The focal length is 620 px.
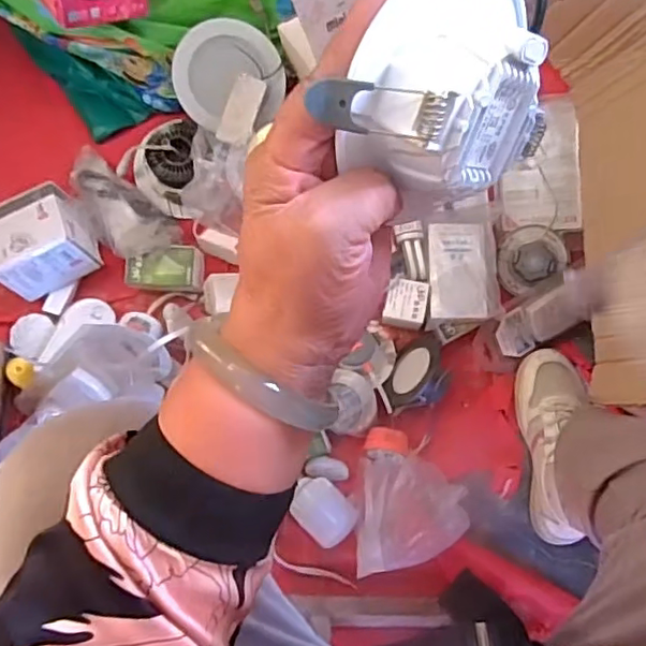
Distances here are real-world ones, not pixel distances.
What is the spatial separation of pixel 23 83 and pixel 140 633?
2.900 ft

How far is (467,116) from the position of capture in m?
0.22

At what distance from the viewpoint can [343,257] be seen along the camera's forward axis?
22.6 cm

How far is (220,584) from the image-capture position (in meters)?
0.27

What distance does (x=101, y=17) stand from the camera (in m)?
0.74

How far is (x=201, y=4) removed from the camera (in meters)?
0.79

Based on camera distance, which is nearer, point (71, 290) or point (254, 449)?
point (254, 449)

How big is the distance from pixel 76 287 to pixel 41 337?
0.07 m

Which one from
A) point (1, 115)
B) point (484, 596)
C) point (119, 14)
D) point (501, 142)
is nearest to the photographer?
point (501, 142)

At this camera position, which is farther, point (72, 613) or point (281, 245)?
point (72, 613)

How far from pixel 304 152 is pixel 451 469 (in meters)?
0.62

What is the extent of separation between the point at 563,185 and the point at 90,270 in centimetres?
61.0

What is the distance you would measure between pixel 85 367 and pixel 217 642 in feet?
1.74

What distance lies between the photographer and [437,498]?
0.69 metres

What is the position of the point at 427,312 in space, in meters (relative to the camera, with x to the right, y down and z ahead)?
(0.130, -0.012, 0.741)

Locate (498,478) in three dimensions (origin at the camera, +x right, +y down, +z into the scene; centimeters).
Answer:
(23.1, 20.2, 77.8)

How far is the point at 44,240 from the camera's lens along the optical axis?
2.441ft

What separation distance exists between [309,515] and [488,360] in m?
0.30

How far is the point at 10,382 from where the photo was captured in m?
0.78

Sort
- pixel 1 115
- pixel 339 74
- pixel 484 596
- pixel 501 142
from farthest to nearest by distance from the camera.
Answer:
1. pixel 1 115
2. pixel 484 596
3. pixel 501 142
4. pixel 339 74

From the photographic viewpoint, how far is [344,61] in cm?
21.8

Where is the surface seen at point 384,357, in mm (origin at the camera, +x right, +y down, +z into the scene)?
(84, 46, 800)
